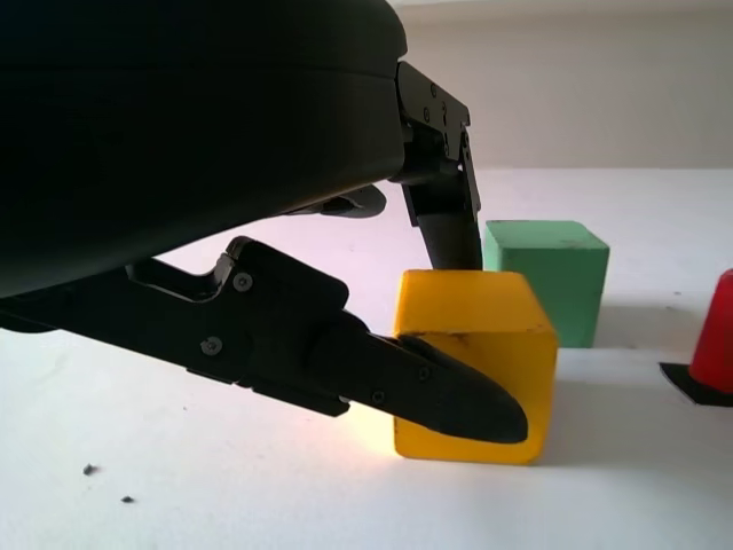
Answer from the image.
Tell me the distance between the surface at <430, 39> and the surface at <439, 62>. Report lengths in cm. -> 3
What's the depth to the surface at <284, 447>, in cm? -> 15
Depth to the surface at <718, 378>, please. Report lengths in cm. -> 17
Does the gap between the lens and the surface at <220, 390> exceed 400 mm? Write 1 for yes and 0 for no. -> 0
